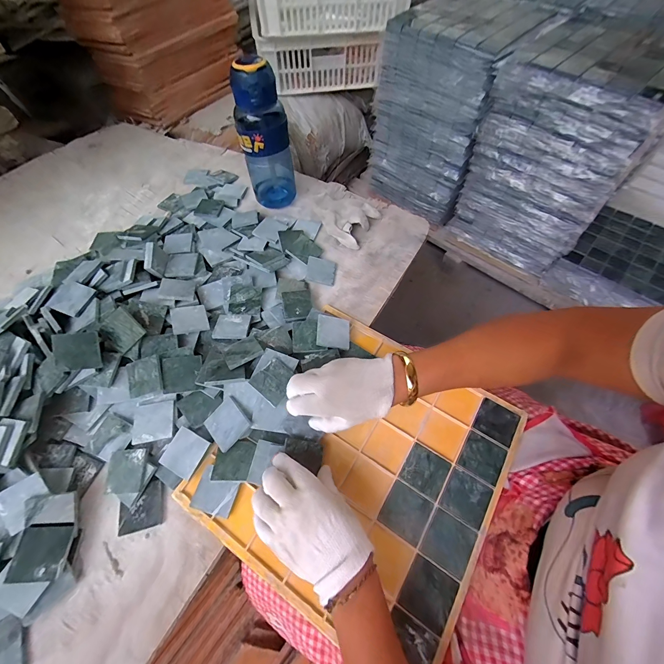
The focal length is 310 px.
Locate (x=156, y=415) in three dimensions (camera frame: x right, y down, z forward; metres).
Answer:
(-0.227, 0.108, 0.401)

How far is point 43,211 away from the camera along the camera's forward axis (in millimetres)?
640

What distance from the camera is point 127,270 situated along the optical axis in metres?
0.47

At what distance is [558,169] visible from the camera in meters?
0.75

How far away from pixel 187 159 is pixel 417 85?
634 mm

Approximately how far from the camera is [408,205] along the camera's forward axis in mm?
1125

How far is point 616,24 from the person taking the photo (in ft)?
2.61

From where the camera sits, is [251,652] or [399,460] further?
[251,652]

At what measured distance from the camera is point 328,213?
55.3 cm

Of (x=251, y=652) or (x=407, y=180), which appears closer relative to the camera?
(x=251, y=652)

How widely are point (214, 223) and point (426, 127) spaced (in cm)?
71.0

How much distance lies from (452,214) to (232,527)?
105.9cm

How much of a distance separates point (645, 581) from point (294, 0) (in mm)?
1096

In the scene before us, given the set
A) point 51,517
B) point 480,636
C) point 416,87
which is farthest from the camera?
point 416,87

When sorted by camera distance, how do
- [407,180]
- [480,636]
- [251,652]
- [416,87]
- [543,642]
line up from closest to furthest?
[543,642], [480,636], [251,652], [416,87], [407,180]

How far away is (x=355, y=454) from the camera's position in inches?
15.29

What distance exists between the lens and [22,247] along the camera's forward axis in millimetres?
595

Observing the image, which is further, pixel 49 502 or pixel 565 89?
pixel 565 89

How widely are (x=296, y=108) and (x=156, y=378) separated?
0.90 m

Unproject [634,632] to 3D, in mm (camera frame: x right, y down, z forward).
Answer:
(171, 170, 176)

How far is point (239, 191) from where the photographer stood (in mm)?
636

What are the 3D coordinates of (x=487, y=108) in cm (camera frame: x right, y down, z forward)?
(39.6, -56.7, 78.8)

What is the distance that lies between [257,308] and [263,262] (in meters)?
0.08
